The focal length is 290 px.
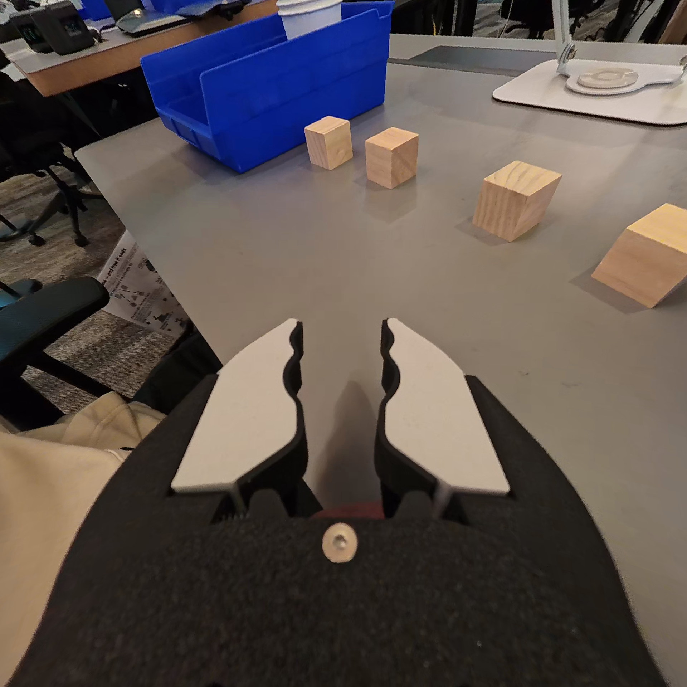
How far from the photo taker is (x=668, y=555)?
0.385 ft

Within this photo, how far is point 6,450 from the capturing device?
208mm

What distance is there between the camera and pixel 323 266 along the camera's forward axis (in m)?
0.25

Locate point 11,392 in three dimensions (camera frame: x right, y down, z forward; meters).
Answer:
(-0.387, 0.057, 0.336)

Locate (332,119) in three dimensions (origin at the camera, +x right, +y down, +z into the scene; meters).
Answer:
(-0.012, -0.264, 0.340)

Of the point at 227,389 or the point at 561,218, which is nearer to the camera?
the point at 227,389

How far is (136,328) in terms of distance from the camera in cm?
131.1

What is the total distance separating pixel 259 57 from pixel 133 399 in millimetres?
438

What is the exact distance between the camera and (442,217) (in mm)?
267

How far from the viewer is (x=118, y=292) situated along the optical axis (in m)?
0.68

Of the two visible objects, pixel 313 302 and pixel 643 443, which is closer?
pixel 643 443

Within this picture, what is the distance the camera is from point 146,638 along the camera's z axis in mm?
39

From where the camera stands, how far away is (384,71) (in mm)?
416

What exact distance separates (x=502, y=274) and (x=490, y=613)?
22.1cm

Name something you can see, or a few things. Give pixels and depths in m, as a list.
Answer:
- bin [267,85]: 0.331 m
- office chair [40,316]: 0.324 m
- cream sleeve [55,502]: 0.183 m

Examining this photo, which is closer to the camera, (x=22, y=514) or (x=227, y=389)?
(x=227, y=389)

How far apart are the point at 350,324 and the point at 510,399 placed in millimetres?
111

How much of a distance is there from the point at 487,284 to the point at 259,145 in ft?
1.11
